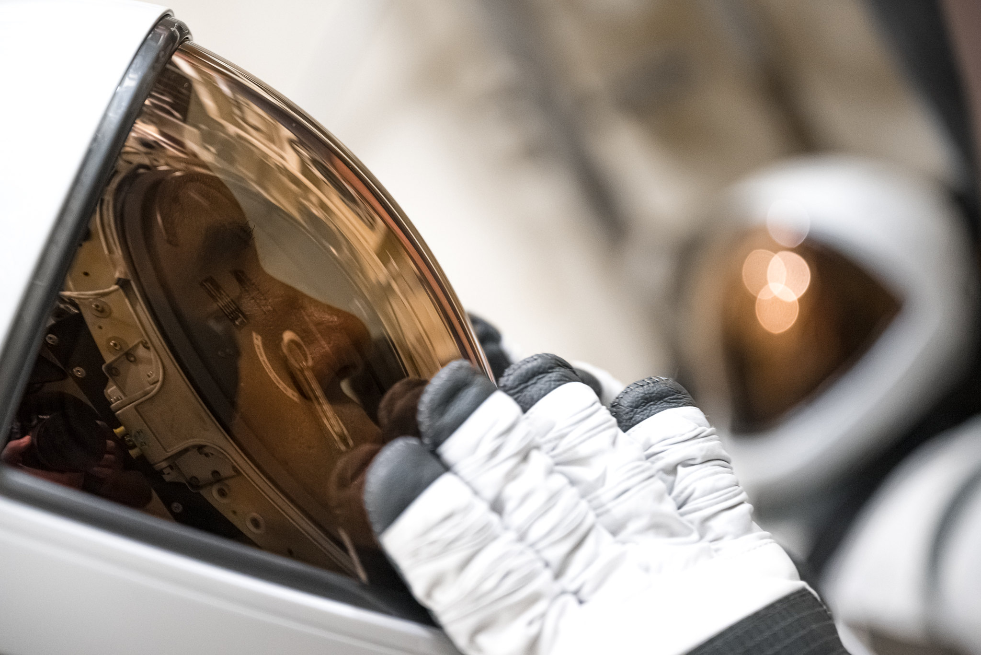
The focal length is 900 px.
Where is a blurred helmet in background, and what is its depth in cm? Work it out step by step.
Position in the image: (824, 315)
Edge pixels: (747, 489), (892, 165)
Apparent size = sqrt((892 - 747)^2 + (489 - 165)^2) = 355 px
Physical size: about 30.6 cm
Distance from the camera = focal length * physical size / apparent size = 900 * 30.6 / 355 = 77.6 cm
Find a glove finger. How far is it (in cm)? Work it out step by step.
Position in the image: (515, 476)
Edge pixels: (433, 378), (603, 580)
Apparent size = sqrt((603 - 433)^2 + (580 - 378)^2) = 264 px
Physical size: about 10.8 cm
Distance from the camera = focal length * physical size / apparent size = 900 * 10.8 / 264 = 36.8 cm
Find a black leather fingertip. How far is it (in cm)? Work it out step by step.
Position in the image: (398, 479)
Edge pixels: (370, 520), (422, 443)
Apparent size = sqrt((422 - 370)^2 + (520 - 443)^2) = 93 px
Physical size: about 3.6 cm
Distance from the camera = focal length * physical size / apparent size = 900 * 3.6 / 93 = 34.8 cm
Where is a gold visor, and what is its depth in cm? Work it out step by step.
Position in the image: (239, 326)
Edge pixels: (232, 67), (247, 542)
Apparent size = sqrt((247 - 232)^2 + (542 - 67)^2) = 475 px
Physical size: about 21.8 cm
Distance from the camera = focal length * physical size / apparent size = 900 * 21.8 / 475 = 41.3 cm
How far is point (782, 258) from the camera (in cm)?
79.4
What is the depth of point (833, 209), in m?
0.77
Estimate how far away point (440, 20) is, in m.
1.03
